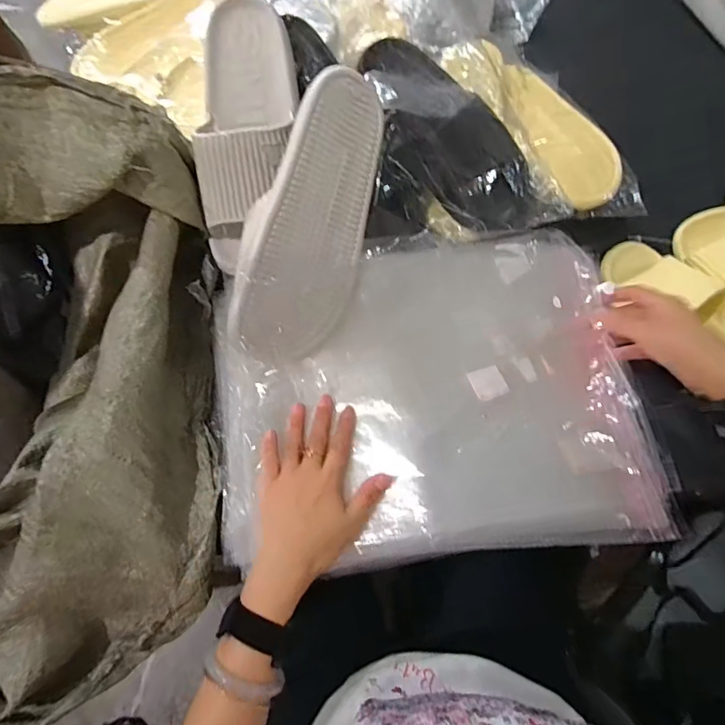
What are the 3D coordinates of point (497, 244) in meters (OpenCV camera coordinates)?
(0.151, -0.133, 0.537)

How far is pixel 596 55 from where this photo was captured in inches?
34.86

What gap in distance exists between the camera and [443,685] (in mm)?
379

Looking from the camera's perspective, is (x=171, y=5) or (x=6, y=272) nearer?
(x=6, y=272)

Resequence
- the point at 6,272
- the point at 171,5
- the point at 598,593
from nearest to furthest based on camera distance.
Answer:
the point at 6,272 → the point at 171,5 → the point at 598,593

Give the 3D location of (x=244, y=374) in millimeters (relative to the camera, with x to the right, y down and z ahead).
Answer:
(-113, 12, 463)

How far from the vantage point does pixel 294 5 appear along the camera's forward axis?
59.6cm

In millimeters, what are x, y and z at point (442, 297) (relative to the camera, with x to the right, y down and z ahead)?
(88, -71, 526)

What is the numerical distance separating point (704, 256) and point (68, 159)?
0.692m

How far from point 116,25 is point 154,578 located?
2.267 ft

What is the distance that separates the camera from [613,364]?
1.548 ft

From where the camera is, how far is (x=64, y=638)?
410 millimetres

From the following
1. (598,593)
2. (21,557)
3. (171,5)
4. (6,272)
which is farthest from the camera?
(598,593)

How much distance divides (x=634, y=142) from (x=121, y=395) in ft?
3.135

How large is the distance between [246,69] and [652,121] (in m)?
0.736

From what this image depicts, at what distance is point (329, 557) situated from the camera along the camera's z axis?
39.4 centimetres

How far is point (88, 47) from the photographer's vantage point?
0.632m

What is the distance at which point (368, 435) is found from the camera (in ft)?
1.519

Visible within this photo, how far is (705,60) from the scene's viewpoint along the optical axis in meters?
0.781

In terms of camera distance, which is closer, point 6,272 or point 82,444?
point 82,444

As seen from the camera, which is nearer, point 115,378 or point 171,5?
point 115,378

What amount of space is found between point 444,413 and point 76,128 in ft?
1.436

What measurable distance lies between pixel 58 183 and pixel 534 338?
1.619ft
